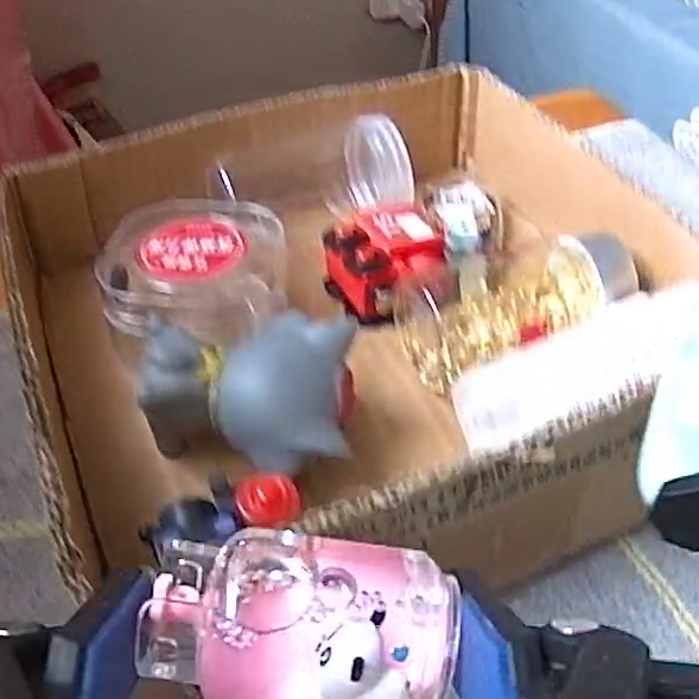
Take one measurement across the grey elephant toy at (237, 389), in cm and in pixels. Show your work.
Physical size ≈ 7.3 cm
Edges: (136, 383), (352, 397)
Size in pixels = sqrt((352 - 136)^2 + (397 - 383)^2) = 216 px
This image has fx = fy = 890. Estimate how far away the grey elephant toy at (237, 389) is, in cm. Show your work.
Distance from the camera = focal length * physical size / size in pixels = 890 * 7.3 / 216 = 30.1 cm
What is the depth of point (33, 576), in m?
0.306
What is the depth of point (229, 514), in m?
0.275
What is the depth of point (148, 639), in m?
0.130
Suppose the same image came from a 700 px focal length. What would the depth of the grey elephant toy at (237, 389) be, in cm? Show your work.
Distance from the camera = focal length * physical size / size in pixels = 700 * 7.3 / 216 = 23.7 cm
